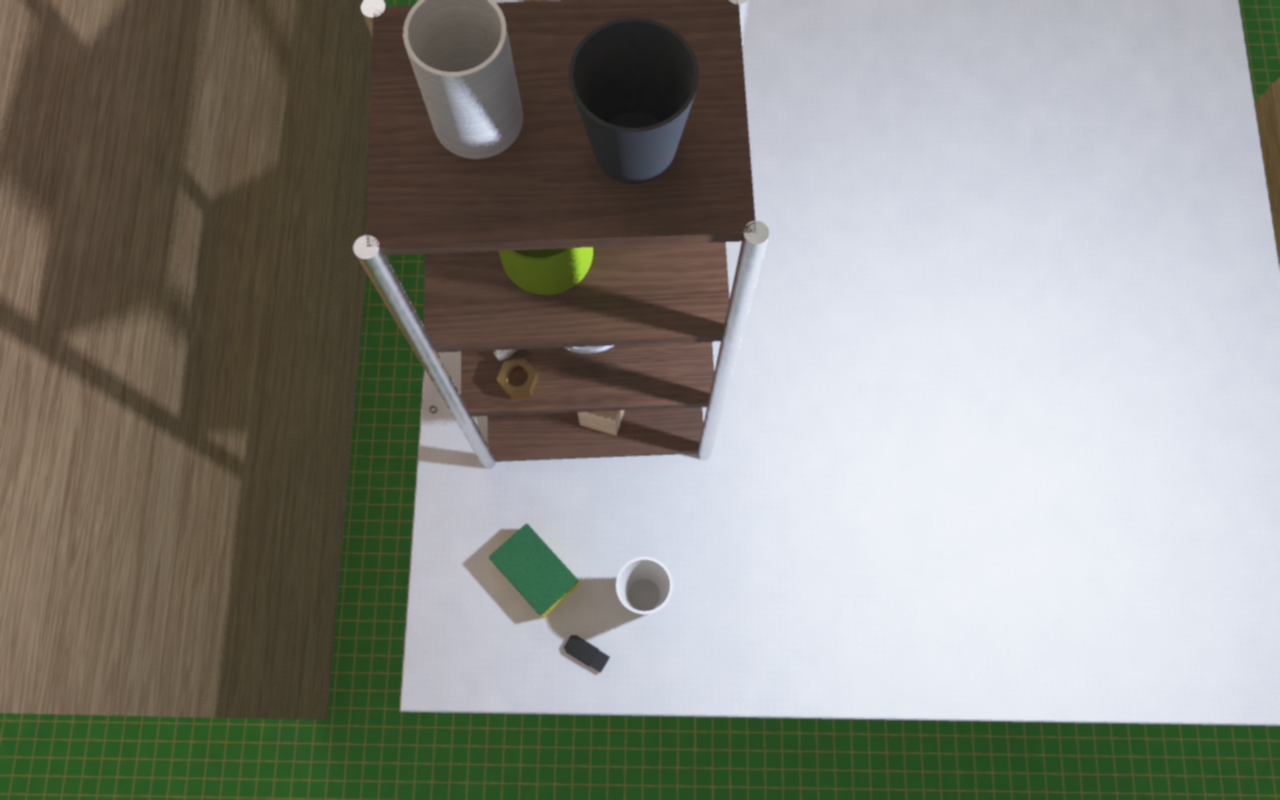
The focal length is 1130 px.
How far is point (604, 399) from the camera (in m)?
1.25
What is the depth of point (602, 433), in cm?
147.3
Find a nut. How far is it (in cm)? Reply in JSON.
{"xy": [515, 367], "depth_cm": 124.8}
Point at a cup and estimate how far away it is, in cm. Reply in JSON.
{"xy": [634, 93], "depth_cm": 82.2}
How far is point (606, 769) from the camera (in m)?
2.26
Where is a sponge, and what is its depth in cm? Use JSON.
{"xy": [534, 570], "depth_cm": 140.0}
